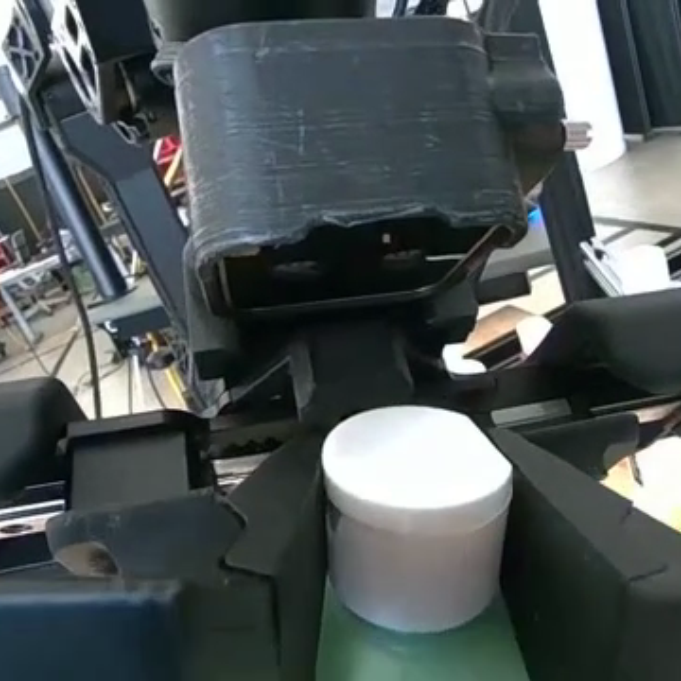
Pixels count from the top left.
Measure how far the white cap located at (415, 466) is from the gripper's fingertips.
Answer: approx. 21 mm
